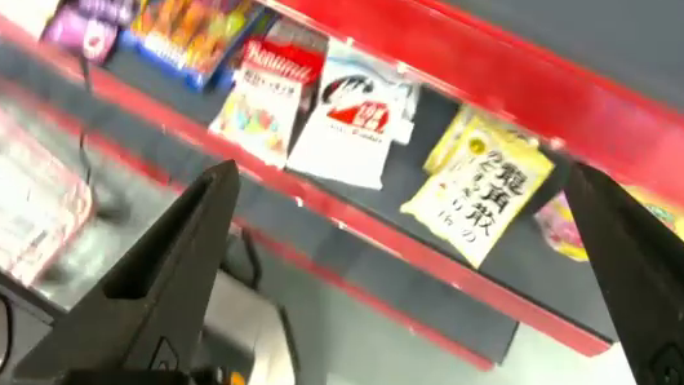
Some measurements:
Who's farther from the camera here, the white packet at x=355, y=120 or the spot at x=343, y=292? The spot at x=343, y=292 lies farther out.
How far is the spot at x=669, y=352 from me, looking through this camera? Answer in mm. Roughly 76 mm.
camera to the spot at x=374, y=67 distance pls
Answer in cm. Looks like 60.9 cm.
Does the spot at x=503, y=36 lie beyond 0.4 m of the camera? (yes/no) no
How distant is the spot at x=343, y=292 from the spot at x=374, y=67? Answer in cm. Estimated: 62.6 cm.
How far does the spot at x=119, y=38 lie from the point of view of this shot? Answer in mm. The camera is 691 mm from the spot at x=119, y=38.
